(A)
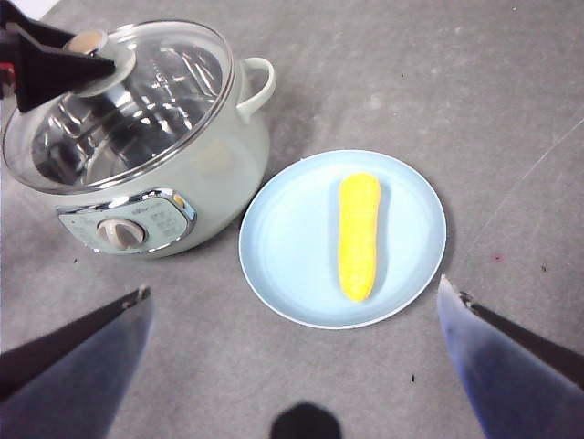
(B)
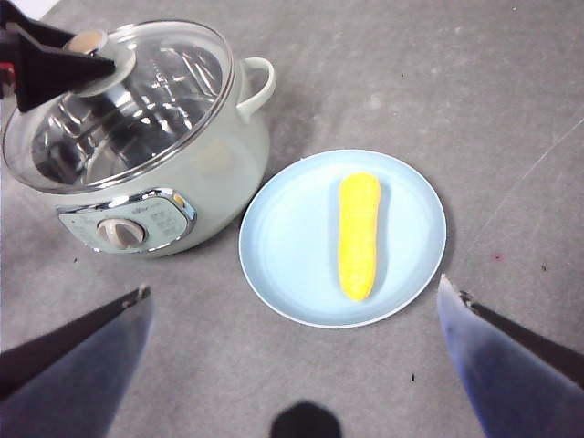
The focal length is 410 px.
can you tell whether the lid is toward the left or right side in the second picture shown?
left
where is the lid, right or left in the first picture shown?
left
